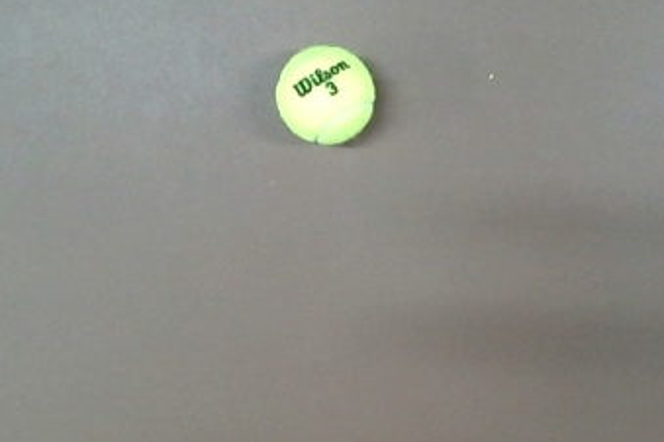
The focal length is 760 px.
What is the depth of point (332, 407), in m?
0.614
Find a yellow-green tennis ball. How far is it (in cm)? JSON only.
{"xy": [324, 90], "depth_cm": 51.1}
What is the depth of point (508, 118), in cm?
57.6
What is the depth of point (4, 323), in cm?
59.9
